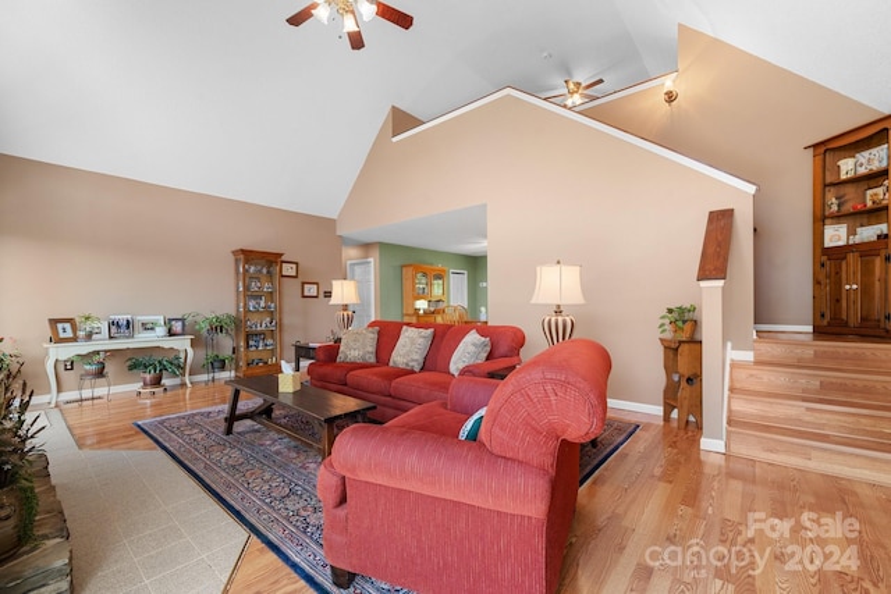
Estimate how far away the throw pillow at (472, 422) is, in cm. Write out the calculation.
Edges: (481, 407), (471, 441)
Actual size ≈ 13.6 cm
Apparent size = √((481 - 471)² + (441 - 407)²) = 35 px
Focal length ≈ 390 px
Depth = focal length · actual size / apparent size = 390 · 13.6 / 35 = 151.5 cm
